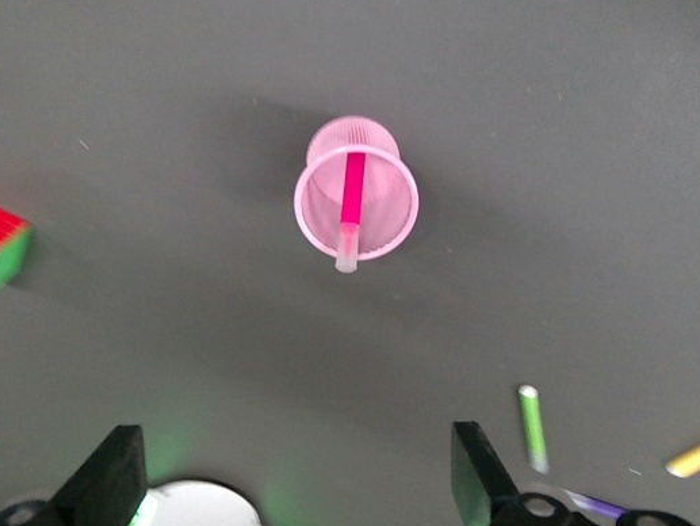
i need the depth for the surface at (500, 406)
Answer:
60.3 cm
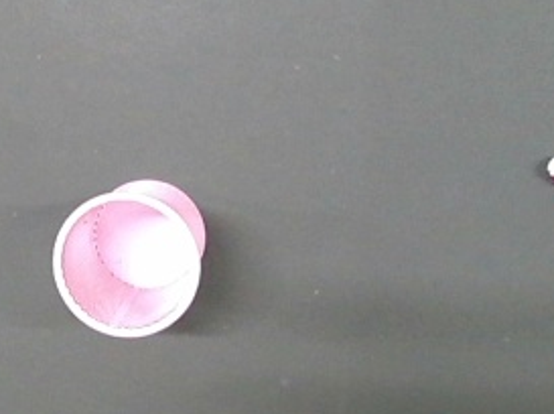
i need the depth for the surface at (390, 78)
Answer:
54.5 cm
